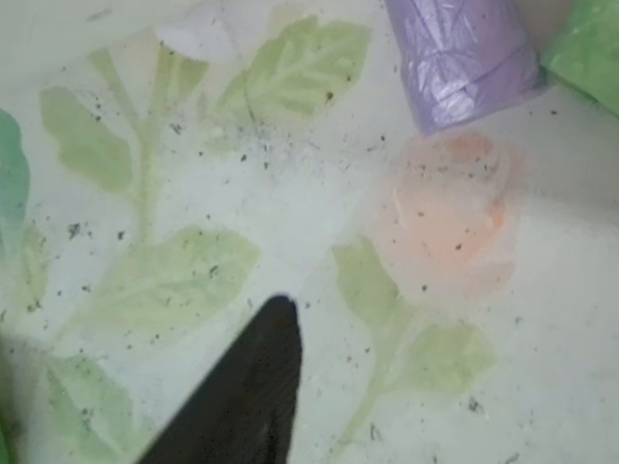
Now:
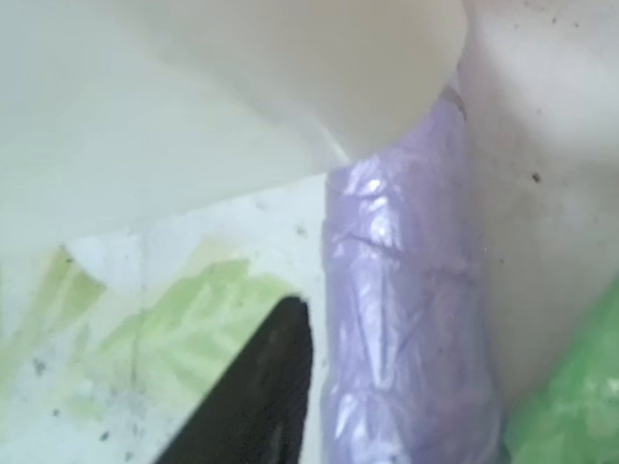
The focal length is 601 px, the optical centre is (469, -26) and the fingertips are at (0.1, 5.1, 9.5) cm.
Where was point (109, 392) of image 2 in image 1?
[237, 130]
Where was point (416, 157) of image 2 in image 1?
out of view
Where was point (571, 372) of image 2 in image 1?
[580, 9]
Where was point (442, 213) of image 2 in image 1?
out of view
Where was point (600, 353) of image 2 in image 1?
out of view
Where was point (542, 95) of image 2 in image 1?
out of view
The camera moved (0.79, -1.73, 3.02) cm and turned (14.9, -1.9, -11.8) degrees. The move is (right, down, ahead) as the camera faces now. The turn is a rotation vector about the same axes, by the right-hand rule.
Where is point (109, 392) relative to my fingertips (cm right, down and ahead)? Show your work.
In image 1: (237, 130)
Lens distortion: small, but non-square pixels can throw off triangulation
Depth ≈ 14.6 cm
Right of the camera ≈ -8.8 cm
Down from the camera ≈ 9.5 cm
From the fingertips = (right, down, depth) − fingertips = (-8.8, 9.5, 14.6) − (0.1, 5.1, 9.5) = (-8.9, 4.4, 5.1) cm
Between the fingers? no
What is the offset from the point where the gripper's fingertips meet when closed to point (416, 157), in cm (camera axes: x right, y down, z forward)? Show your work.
In image 1: out of view, so can't triangulate
Depth ≈ 13.2 cm
Right of the camera ≈ -1.2 cm
Down from the camera ≈ 3.7 cm
From the fingertips = (right, down, depth) − fingertips = (-1.2, 3.7, 13.2) − (0.1, 5.1, 9.5) = (-1.3, -1.4, 3.7) cm
Between the fingers? no
